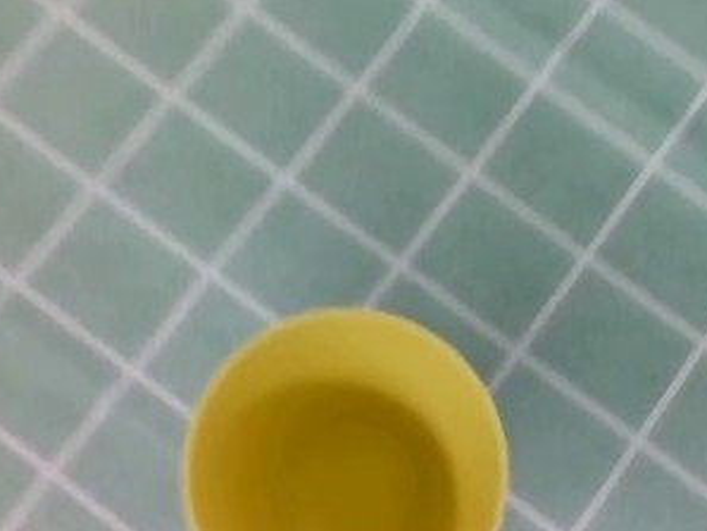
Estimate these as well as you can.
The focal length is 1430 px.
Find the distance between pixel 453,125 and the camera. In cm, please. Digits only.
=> 48.7
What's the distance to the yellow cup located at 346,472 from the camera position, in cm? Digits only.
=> 43.5
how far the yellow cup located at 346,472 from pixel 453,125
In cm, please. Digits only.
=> 12.7
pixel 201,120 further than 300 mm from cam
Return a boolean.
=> True
